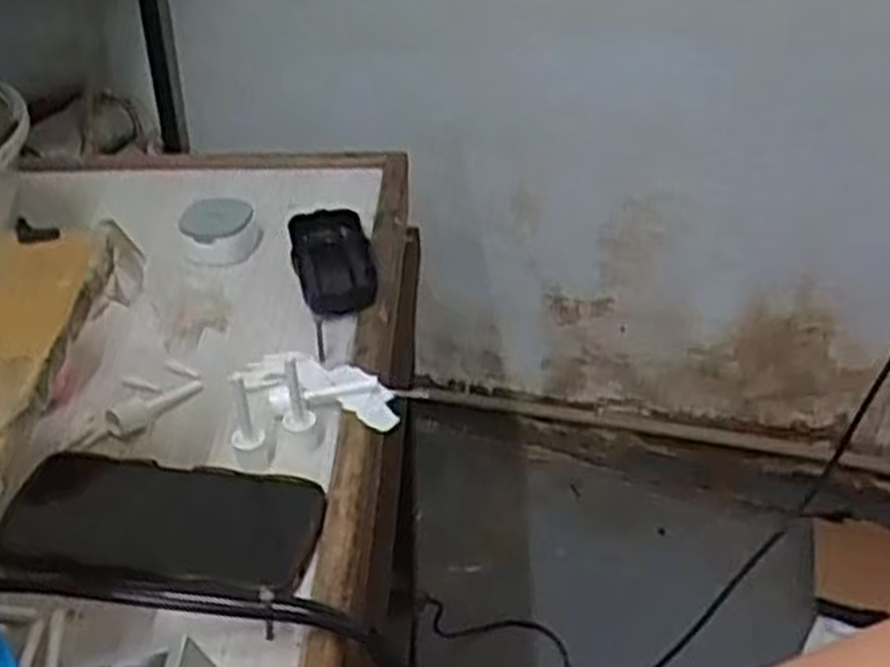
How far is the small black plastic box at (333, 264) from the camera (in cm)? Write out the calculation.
Opposite edges: (332, 209), (332, 319)
Physical span ≈ 7.8 cm
Span in pixels = 319 - 209 = 110 px
Focal length ≈ 1030 px
Depth = focal length * physical span / span in pixels = 1030 * 7.8 / 110 = 73.0 cm
